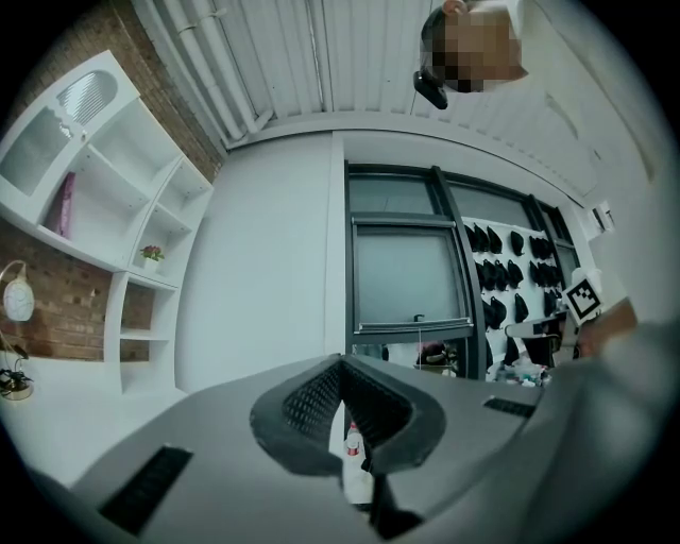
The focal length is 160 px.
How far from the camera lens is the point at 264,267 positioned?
0.809 metres

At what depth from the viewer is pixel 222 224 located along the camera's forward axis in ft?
3.051

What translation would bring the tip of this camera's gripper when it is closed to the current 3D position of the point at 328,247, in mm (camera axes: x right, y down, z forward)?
(-51, -191, 702)

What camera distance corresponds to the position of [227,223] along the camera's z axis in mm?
928

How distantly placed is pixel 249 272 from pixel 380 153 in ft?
5.004

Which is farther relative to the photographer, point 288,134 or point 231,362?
point 288,134

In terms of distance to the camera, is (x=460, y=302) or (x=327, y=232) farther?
(x=460, y=302)

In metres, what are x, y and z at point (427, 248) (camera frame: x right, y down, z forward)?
(0.705, -0.201, 1.142)

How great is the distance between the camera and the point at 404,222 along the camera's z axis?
44.78 inches

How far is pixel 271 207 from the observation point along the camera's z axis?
932 millimetres

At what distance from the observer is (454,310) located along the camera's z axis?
987 mm

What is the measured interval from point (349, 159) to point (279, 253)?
122.8cm

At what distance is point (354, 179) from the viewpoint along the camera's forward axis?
1473mm

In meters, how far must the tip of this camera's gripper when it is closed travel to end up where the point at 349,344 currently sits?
0.880

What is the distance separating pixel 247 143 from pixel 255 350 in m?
1.815

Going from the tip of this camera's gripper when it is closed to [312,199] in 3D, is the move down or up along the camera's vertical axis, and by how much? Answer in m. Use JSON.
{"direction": "up", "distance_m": 0.513}

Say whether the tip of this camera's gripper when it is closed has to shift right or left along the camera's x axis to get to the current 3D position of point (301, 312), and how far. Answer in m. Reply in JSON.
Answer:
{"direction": "left", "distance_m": 0.175}

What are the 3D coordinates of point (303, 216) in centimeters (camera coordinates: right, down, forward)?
(-19.6, -33.6, 88.9)

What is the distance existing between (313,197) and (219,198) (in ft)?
2.609

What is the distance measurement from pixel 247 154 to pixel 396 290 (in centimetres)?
176.6

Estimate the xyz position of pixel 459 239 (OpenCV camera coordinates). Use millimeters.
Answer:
(964, -271, 1068)

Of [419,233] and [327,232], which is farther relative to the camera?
[419,233]

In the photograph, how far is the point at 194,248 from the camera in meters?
0.893

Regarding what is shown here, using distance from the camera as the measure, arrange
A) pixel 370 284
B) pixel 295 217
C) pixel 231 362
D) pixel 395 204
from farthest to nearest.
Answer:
pixel 395 204 > pixel 370 284 > pixel 295 217 > pixel 231 362

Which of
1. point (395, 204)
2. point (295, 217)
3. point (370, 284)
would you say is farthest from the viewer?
point (395, 204)

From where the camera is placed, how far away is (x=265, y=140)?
48.05 inches

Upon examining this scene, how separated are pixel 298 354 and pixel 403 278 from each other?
2.736 feet
